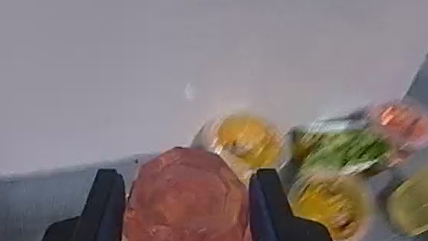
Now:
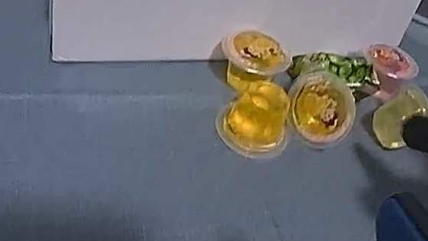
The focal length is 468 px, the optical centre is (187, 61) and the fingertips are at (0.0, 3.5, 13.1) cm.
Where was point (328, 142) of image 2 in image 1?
out of view
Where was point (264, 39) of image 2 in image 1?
[253, 124]
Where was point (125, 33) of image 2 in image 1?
[79, 139]
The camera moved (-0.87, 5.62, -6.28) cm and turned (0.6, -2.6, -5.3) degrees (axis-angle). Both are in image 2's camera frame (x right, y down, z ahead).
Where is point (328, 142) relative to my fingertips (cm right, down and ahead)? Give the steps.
Same point in image 1: out of view, so can't triangulate
Depth by eye: about 28.2 cm
Right of the camera: about 8.9 cm
Down from the camera: about 5.1 cm
From the fingertips = (right, down, depth) - fingertips = (8.9, 5.1, 28.2) - (0.0, 3.5, 13.1) = (8.9, 1.6, 15.1) cm
Between the fingers? no
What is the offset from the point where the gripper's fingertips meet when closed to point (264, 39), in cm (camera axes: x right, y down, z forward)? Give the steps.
Same point in image 1: (253, 124)
Lens distortion: small
With the camera's turn undone = (253, 124) rotated by (-0.6, 2.6, 5.3) degrees = (268, 136)
Parallax in y = 136 - 39 = 97 px
Pixels from centre = 136 - 61 = 75 px
Depth = (focal length * move down - pixels from centre * move ahead) / parallax = (468 * 5.62 - 75 * (-6.28)) / 97 = (2630.16 - (-471)) / 97 = 3101.16 / 97 = 32.0 cm
Right of the camera = (x - centre x) * depth / focal length = (264 - 187) * 32.0 / 468 = 5.3 cm
Down from the camera = (y - centre y) * depth / focal length = (39 - 61) * 32.0 / 468 = -1.5 cm
From the fingertips = (right, down, depth) - fingertips = (5.3, -1.5, 32.0) - (0.0, 3.5, 13.1) = (5.3, -5.0, 18.9) cm
Between the fingers? no
